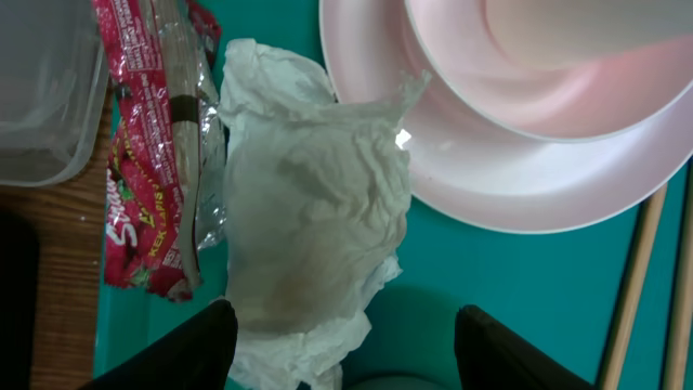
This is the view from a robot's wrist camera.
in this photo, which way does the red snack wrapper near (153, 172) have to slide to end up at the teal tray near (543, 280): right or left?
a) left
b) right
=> b
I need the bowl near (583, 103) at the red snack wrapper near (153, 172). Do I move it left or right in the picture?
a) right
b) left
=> b
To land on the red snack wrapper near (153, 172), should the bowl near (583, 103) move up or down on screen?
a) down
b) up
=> a
